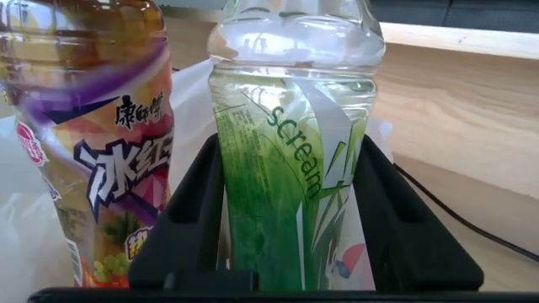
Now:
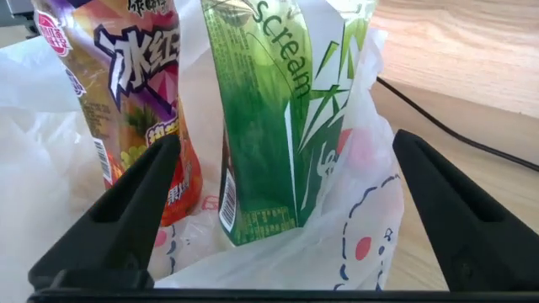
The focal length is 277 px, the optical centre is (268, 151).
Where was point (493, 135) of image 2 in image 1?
[505, 223]
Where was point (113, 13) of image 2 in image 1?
[98, 129]
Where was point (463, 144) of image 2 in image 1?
[474, 233]
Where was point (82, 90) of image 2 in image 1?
[58, 196]
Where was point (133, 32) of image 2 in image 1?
[119, 145]
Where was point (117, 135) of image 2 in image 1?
[92, 244]
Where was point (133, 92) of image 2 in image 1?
[114, 201]
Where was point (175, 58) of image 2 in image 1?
[166, 160]
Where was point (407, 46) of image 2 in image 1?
[407, 120]
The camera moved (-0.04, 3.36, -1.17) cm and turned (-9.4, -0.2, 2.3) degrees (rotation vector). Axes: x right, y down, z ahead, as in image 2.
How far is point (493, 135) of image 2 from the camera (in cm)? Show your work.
In image 1: (505, 223)
Lens distortion: small
Without the rotation = (505, 223) rotated by (9.4, 0.2, -2.3) degrees = (502, 167)
Shift in y = 167 − 135 = 32 px
Pixels from centre = 167 − 151 = 16 px
Depth = (focal length × move down − pixels from centre × move ahead) ÷ shift = (277 × 3.36 − 16 × (-1.17)) ÷ 32 = (930.72 − (-18.72)) ÷ 32 = 949.44 ÷ 32 = 29.7 cm
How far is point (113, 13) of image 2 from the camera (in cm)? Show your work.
In image 1: (98, 129)
Lens distortion: small
Without the rotation = (98, 129) rotated by (9.4, 0.2, -2.3) degrees = (93, 89)
Shift in y = 89 − 13 = 76 px
Pixels from centre = 89 − 151 = -62 px
Depth = (focal length × move down − pixels from centre × move ahead) ÷ shift = (277 × 3.36 − (-62) × (-1.17)) ÷ 76 = (930.72 − 72.54) ÷ 76 = 858.18 ÷ 76 = 11.3 cm
